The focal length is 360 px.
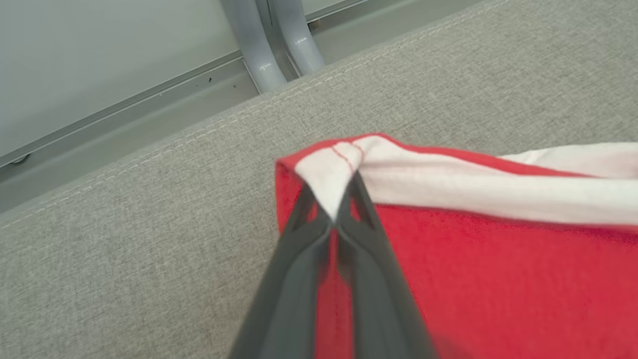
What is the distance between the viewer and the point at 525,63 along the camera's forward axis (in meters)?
0.188

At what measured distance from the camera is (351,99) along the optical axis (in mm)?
184

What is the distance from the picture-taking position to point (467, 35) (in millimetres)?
195

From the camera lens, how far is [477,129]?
0.173 m

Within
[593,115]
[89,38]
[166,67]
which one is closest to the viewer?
[593,115]

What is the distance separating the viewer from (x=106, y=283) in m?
0.154

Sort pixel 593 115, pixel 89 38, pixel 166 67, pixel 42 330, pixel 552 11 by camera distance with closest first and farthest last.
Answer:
pixel 42 330
pixel 593 115
pixel 552 11
pixel 89 38
pixel 166 67

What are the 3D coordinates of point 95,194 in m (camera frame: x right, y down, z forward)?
(-0.106, 0.007, 0.172)

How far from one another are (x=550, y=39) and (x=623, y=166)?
8.2 cm

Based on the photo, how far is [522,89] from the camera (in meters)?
0.181

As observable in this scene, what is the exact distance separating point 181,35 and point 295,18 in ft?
0.470

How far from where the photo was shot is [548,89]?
0.592ft

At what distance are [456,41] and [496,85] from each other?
0.034 meters

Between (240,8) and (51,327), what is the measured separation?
1.225 ft

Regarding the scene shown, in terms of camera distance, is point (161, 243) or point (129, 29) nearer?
point (161, 243)

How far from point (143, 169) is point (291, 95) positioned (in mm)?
82

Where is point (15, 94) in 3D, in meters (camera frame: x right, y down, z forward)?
(-0.320, -0.090, 0.368)

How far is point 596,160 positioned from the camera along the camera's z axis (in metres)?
0.160

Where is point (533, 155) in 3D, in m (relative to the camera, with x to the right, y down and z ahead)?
(0.099, -0.011, 0.163)

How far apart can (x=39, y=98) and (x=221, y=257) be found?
0.367 m

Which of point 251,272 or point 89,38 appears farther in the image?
point 89,38

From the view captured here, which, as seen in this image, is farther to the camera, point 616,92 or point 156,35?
point 156,35

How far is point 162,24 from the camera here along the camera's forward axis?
1.287 ft
